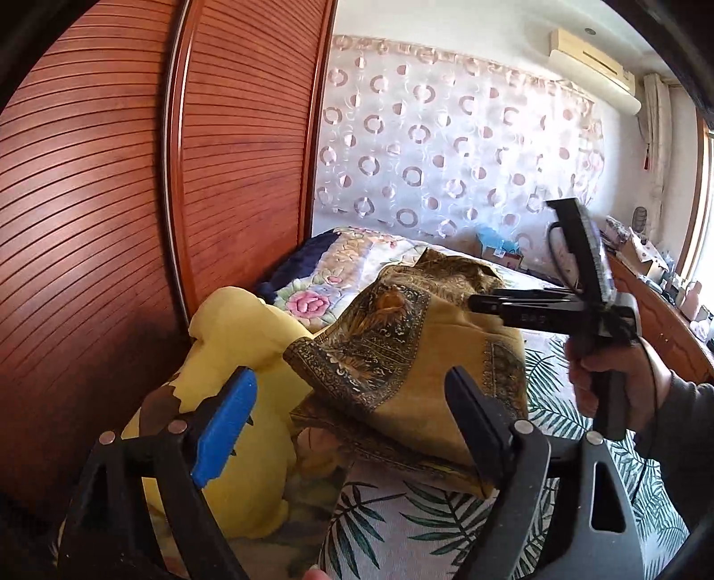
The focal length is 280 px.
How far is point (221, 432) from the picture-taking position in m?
0.076

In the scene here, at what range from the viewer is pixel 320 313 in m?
0.634

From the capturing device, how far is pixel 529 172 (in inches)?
56.64

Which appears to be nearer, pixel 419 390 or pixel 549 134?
pixel 419 390

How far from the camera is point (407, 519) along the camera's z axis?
0.133 meters

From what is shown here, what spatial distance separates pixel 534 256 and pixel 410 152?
3.805ft

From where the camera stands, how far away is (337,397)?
5.97 inches

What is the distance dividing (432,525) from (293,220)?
1.041m

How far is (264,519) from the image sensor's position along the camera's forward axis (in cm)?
24.1

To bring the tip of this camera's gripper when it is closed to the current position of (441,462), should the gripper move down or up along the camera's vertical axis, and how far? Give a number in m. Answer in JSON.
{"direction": "down", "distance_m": 0.063}

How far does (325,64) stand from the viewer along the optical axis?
77.9cm

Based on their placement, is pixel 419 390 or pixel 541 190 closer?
pixel 419 390

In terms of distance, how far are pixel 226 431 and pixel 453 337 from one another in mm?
195

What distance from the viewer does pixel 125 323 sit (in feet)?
1.321

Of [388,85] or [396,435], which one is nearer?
[396,435]

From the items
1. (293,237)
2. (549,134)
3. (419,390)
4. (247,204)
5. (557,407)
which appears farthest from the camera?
(549,134)

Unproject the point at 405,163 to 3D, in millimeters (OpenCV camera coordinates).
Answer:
(375, -924, 1677)

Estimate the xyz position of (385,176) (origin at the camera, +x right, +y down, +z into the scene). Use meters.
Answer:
(0.244, -0.854, 1.758)

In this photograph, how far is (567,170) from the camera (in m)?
1.310

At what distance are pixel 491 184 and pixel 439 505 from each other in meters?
1.929

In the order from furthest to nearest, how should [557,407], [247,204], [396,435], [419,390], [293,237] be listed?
[293,237]
[247,204]
[557,407]
[419,390]
[396,435]

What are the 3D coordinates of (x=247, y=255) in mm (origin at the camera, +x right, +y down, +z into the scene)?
(-300, -131, 766)

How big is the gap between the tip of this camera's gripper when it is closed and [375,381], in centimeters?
5.5

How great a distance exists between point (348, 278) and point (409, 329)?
60.9 centimetres

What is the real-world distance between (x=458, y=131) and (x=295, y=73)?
1256 millimetres

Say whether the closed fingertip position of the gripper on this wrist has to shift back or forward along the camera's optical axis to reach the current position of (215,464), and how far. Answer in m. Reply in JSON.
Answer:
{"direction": "back", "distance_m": 0.063}

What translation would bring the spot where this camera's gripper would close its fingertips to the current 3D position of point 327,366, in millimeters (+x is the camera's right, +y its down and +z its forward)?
(-13, 4, 28)
